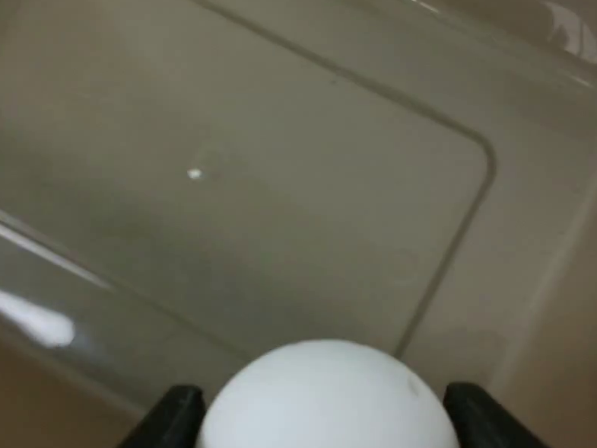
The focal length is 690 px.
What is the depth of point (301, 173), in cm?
22.8
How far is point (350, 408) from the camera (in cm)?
9.9
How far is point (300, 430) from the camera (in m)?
0.097
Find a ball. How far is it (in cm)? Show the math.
Pixel: (326, 442)
Edges: (201, 430), (453, 430)
Span in the image = 453 - 201 = 252 px
Real span ≈ 3.8 cm
Depth = focal length × real span / span in the image = 690 × 3.8 / 252 = 10.4 cm
